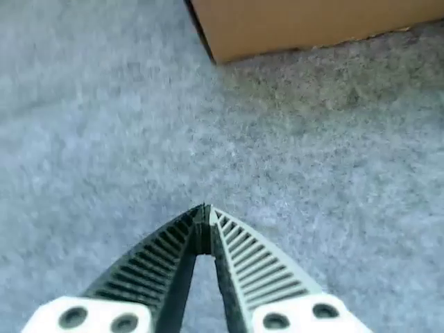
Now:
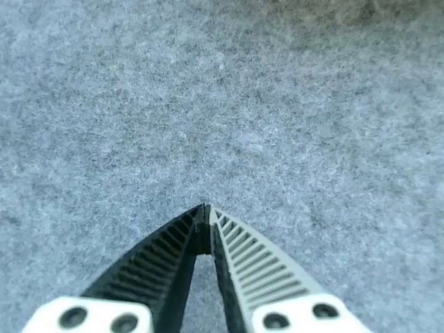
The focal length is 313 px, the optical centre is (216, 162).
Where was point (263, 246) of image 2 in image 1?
on the gripper
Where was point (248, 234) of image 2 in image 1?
on the gripper
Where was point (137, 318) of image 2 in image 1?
on the gripper
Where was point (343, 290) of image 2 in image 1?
out of view
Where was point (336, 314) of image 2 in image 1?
on the gripper
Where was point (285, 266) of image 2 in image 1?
on the gripper
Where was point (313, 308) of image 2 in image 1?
on the gripper
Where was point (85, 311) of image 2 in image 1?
on the gripper
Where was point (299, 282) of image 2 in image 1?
on the gripper
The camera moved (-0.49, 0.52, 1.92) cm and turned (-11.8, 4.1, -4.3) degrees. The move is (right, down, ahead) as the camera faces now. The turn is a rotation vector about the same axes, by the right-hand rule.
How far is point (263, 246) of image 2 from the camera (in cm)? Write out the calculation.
In image 1: it moves with the camera, so can't triangulate
Estimated depth ~ 10.0 cm
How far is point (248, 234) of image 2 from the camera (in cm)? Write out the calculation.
In image 1: it moves with the camera, so can't triangulate
Estimated depth ~ 10.6 cm
